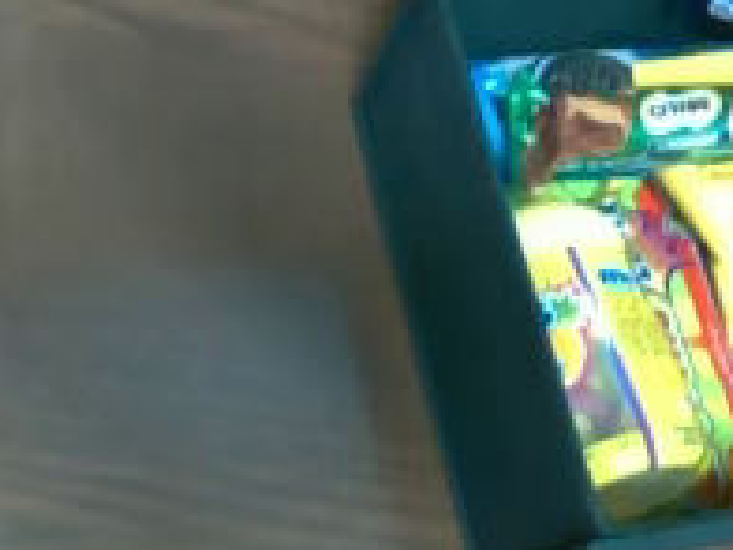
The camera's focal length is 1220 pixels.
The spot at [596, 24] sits 44 cm from the camera.
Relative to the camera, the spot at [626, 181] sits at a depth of 40 cm.
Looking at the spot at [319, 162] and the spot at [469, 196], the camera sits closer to the spot at [469, 196].
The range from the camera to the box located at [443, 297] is 40 cm.
